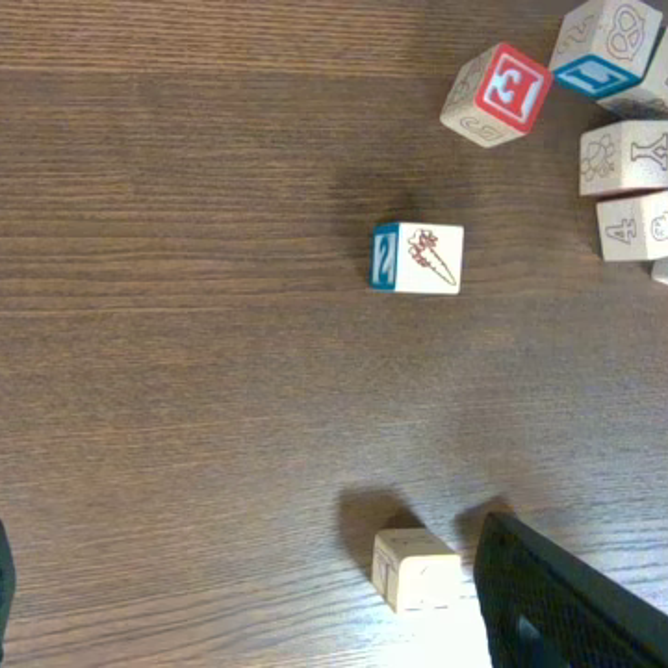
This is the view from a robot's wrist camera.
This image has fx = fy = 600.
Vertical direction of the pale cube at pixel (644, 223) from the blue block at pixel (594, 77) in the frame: down
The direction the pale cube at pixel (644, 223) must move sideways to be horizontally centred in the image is left.
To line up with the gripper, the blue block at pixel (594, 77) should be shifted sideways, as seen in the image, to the left.
